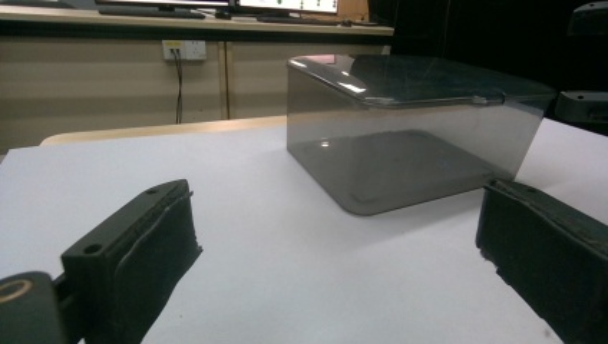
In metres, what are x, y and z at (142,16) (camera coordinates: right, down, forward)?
(-0.677, -0.653, 1.293)

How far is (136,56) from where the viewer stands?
1.245m

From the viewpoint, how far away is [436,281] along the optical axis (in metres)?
0.208

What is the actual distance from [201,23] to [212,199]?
46.01 inches

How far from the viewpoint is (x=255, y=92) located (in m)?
1.569

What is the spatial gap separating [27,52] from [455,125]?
144.4cm

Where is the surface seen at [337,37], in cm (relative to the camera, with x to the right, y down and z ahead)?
(13.4, -54.2, 125.3)

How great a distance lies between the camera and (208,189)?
0.287 meters

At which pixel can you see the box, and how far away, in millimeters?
[407,136], 240 millimeters

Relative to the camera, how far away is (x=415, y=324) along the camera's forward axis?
17.9cm

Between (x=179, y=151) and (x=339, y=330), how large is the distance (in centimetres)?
26.5

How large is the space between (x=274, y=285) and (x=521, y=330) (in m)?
0.147

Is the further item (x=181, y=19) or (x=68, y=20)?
(x=181, y=19)

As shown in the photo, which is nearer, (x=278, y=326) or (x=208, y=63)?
(x=278, y=326)

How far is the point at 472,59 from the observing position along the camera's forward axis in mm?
1378

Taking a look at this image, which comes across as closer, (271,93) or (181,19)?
(181,19)

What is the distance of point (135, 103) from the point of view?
132.3cm

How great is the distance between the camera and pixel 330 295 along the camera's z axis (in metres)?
0.193
